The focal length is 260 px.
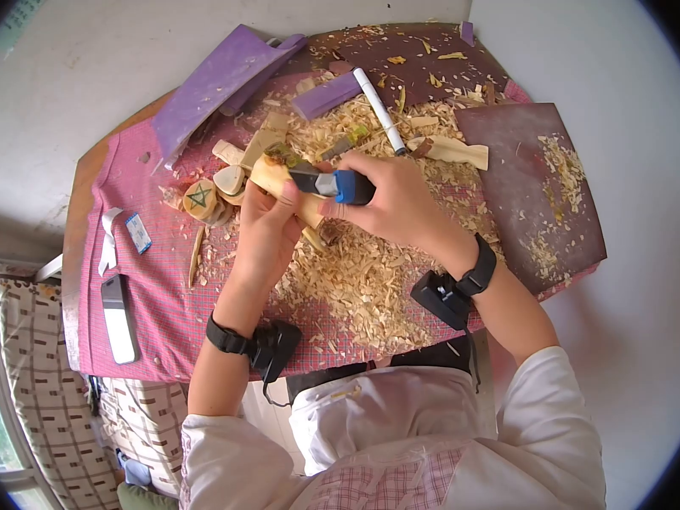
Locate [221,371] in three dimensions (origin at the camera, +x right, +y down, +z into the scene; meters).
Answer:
(-0.125, 0.125, 0.238)

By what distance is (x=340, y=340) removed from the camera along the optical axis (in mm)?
287

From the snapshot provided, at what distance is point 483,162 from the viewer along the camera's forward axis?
0.285 m

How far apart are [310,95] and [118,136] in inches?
19.37

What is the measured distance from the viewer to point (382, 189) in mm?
213

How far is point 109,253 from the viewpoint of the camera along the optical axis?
0.340 meters

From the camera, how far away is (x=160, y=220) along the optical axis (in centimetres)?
34.3

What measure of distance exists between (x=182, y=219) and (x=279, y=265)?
20.6 cm

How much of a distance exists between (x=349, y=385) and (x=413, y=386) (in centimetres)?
11.5

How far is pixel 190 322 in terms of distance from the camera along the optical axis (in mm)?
307

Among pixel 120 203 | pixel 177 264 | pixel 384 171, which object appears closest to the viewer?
pixel 384 171

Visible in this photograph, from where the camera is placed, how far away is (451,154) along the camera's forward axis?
297 millimetres

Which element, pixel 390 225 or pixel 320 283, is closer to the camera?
pixel 390 225

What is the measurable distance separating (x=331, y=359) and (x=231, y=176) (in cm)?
25.1

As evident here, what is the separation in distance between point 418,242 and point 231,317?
0.191 metres

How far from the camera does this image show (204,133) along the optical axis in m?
0.349

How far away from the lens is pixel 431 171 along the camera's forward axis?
12.34 inches

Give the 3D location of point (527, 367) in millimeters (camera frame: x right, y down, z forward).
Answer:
(222, 132, 229)

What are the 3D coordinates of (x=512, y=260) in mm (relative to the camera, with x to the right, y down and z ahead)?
(222, 7, 283)

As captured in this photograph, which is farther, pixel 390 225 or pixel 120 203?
pixel 120 203

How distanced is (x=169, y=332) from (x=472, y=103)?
0.555 meters

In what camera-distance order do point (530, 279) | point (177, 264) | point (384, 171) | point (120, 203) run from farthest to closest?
point (120, 203) > point (177, 264) > point (530, 279) > point (384, 171)

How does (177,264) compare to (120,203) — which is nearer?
(177,264)
